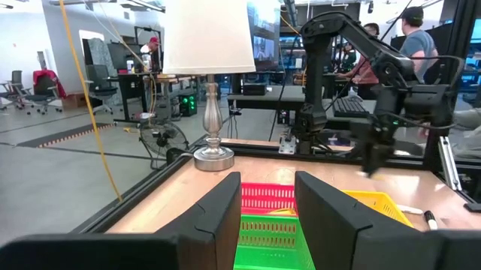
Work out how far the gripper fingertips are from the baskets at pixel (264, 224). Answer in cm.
I estimate 32.4 centimeters.

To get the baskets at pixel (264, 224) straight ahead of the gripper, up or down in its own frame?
The gripper should go down.

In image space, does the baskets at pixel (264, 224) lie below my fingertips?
Yes.

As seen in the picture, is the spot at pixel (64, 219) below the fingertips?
Yes.

